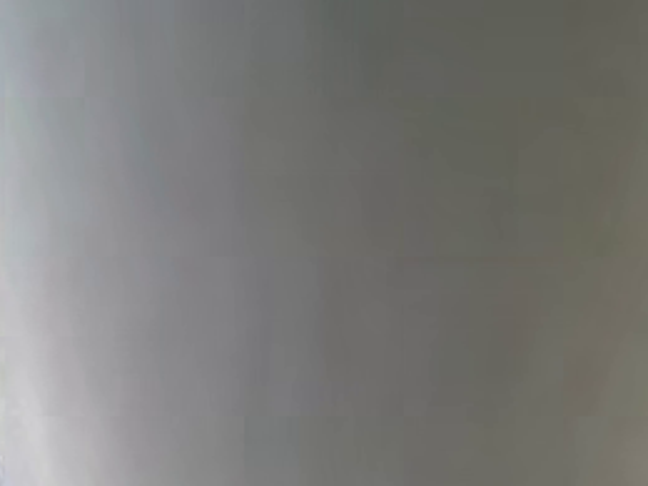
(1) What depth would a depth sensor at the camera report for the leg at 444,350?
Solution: That's 4.4 centimetres.
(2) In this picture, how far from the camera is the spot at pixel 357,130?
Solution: Maybe 4.1 centimetres.
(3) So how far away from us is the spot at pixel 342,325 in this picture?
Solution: About 4.4 centimetres from the camera.
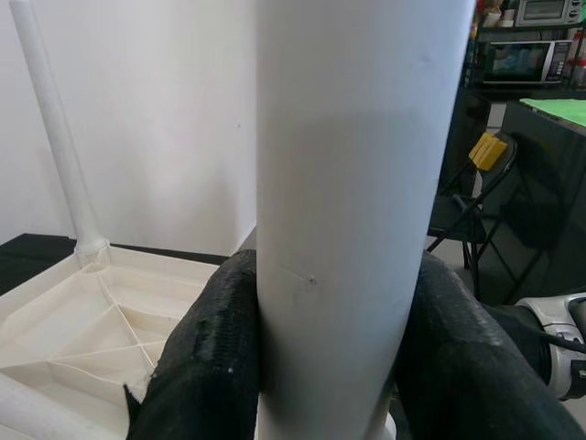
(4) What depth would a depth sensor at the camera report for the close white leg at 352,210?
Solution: That's 5.7 centimetres.
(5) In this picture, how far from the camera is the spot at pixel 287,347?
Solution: Maybe 6.9 centimetres.
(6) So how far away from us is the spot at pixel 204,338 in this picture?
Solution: About 6.0 centimetres from the camera.
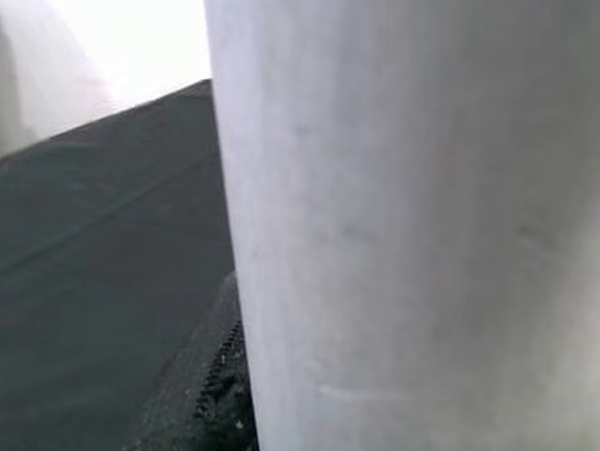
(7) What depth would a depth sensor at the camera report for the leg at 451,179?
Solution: That's 4.5 centimetres.
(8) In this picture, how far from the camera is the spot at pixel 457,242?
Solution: Maybe 4.7 centimetres.
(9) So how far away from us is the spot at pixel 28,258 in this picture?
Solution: About 39.5 centimetres from the camera.
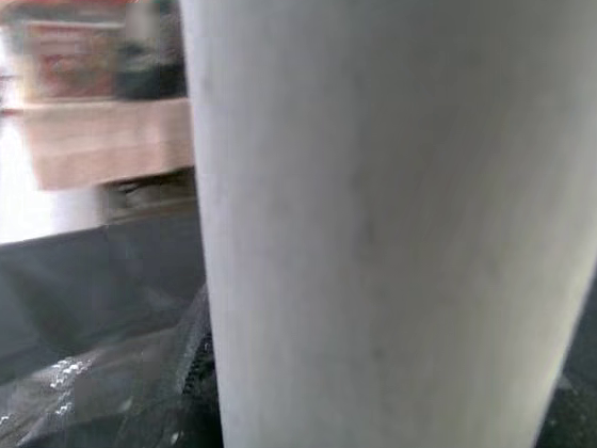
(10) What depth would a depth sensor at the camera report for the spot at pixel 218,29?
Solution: That's 4.1 centimetres.
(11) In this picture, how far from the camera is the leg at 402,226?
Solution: Maybe 4.2 centimetres.
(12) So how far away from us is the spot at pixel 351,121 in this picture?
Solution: About 3.9 centimetres from the camera.
